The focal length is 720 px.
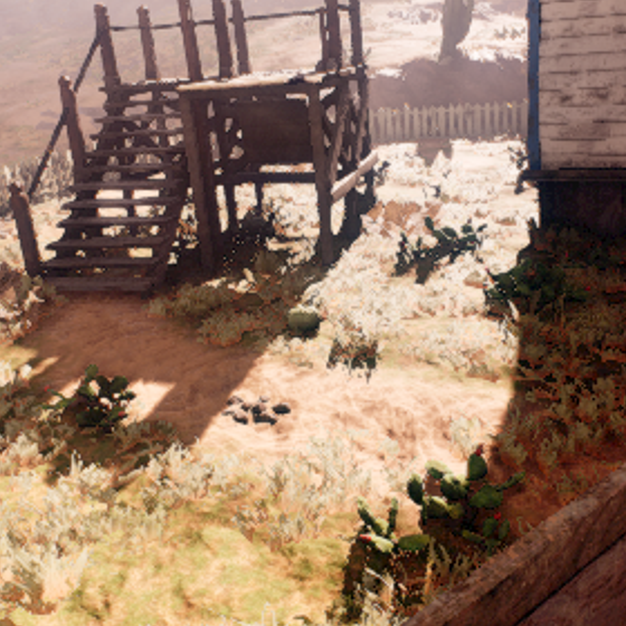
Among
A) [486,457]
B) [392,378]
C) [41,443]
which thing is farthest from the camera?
[392,378]

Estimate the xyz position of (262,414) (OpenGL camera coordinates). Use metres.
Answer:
(-0.37, -0.77, -5.72)

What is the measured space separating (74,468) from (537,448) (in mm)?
3217

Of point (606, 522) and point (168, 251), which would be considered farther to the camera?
point (168, 251)

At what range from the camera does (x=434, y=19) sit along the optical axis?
2965cm

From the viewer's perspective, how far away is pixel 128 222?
9.21m

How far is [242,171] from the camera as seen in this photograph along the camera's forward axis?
1125 centimetres

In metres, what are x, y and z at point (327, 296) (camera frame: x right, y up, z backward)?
(0.19, 0.21, -7.97)

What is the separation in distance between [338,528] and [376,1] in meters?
35.2

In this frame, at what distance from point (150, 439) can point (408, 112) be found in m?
16.2

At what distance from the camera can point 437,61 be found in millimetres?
22375

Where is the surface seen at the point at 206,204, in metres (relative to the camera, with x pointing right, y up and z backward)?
(-1.45, 1.55, -10.03)

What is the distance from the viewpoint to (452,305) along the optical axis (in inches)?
295

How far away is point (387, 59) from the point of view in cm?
2442

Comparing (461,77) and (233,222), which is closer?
(233,222)

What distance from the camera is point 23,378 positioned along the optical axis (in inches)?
269

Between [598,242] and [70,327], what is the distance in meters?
6.54

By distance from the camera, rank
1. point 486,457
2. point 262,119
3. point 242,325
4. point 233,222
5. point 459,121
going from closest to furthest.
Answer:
1. point 486,457
2. point 242,325
3. point 262,119
4. point 233,222
5. point 459,121

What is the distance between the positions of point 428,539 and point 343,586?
520 mm

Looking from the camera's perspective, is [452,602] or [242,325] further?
[242,325]

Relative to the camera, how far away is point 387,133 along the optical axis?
20.1 m

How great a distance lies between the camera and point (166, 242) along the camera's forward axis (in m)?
9.13

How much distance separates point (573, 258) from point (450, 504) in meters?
5.17
